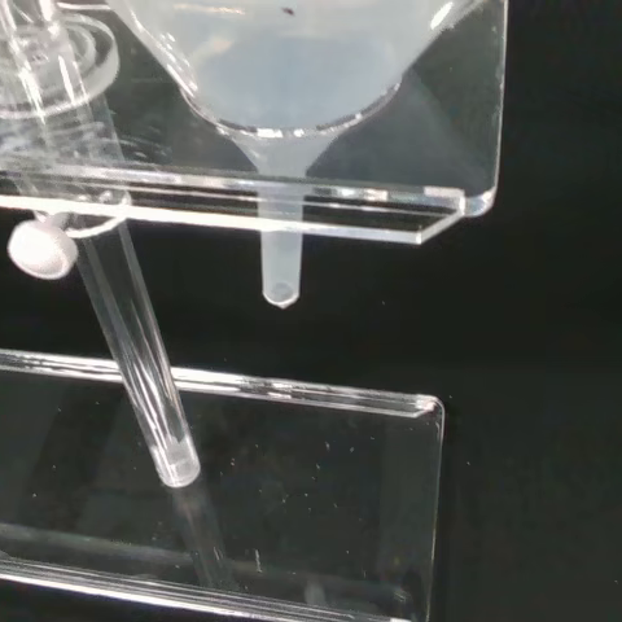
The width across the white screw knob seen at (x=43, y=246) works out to 0.013 meters.
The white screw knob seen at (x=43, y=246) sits 0.177 meters from the camera.
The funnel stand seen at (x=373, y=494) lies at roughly 0.300 meters from the camera.
